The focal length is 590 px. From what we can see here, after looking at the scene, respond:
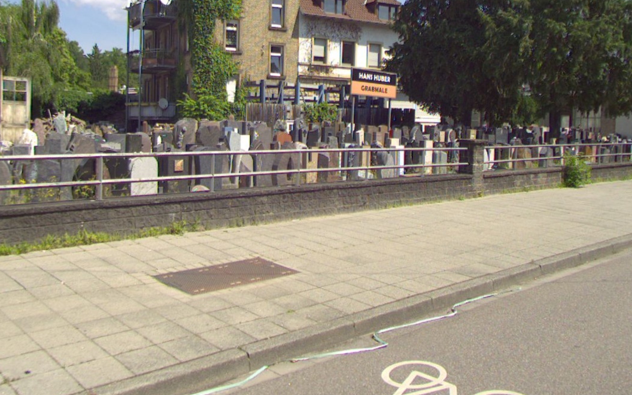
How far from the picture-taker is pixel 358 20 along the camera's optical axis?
40.8m

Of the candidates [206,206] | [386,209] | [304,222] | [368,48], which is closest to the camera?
[206,206]

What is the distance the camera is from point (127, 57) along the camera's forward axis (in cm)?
4160

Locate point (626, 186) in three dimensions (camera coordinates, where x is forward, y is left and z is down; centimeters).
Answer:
(1436, -702, -29)

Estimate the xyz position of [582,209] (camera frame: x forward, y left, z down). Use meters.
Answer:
(10.50, -4.40, 0.16)

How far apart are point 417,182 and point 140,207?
519cm

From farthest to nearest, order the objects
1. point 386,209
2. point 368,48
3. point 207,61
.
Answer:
point 368,48, point 207,61, point 386,209

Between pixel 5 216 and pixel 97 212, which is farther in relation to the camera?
pixel 97 212

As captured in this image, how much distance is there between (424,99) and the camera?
33.4 m

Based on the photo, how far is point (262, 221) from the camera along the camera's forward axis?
7737 mm

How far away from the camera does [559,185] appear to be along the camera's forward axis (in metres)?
13.9

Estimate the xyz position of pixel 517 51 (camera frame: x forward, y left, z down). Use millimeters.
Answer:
(24248, -7999, -5669)

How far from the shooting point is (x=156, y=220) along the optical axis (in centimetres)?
666

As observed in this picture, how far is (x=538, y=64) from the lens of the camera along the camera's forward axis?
22943 millimetres

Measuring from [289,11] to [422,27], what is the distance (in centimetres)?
1171

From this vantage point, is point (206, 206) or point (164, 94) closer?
point (206, 206)

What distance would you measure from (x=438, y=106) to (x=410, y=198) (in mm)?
24444

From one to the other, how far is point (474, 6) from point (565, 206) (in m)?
17.7

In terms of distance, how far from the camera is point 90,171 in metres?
7.54

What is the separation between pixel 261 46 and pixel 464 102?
1424 centimetres

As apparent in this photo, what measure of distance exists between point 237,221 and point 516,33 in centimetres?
1988

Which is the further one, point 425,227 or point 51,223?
point 425,227

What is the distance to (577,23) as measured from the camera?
22.1 meters
